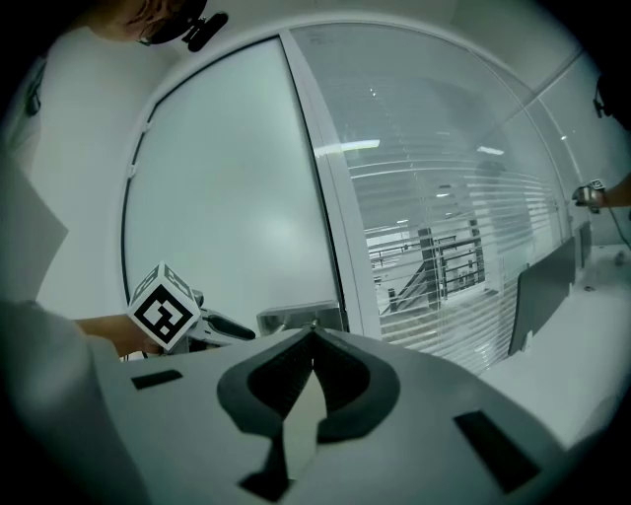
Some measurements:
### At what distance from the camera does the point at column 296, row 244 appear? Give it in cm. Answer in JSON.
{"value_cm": 29.8}

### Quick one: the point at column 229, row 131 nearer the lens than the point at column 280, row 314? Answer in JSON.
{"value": false}

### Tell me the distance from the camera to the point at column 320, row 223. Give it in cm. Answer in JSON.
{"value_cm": 29.1}

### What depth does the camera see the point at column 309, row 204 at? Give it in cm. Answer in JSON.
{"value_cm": 29.5}

